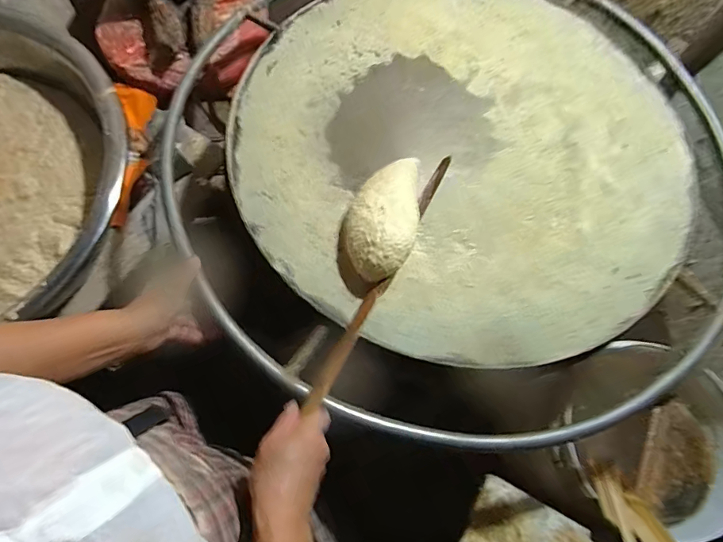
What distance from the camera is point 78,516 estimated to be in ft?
0.694

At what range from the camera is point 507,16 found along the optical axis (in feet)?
2.445

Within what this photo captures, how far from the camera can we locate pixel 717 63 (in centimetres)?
85.1

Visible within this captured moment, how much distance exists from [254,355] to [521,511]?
44.4 cm

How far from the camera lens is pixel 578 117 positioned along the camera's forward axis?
678mm

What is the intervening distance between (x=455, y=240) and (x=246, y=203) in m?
0.271

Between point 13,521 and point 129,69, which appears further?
point 129,69

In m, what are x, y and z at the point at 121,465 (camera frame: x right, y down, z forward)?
(-0.137, 0.110, 0.247)

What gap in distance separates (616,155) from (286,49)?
1.630 ft

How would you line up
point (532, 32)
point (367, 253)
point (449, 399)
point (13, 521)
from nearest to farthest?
point (13, 521) < point (367, 253) < point (532, 32) < point (449, 399)

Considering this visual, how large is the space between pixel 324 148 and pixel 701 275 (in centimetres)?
74.9

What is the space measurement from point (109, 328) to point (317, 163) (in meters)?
0.329

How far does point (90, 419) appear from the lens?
25.5cm

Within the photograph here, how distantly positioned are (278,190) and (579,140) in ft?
1.409

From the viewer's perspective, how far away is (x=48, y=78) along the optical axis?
74.2 cm

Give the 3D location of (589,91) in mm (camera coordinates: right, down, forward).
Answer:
(333, -265, 697)

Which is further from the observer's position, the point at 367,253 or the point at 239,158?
the point at 239,158

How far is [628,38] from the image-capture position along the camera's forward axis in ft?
2.775

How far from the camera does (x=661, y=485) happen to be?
762 millimetres

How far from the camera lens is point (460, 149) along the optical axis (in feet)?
2.082

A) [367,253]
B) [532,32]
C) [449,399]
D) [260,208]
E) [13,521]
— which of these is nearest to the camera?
[13,521]

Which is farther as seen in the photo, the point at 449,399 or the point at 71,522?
the point at 449,399

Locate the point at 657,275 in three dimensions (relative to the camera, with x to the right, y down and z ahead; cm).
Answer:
(37.0, 0.6, 60.4)
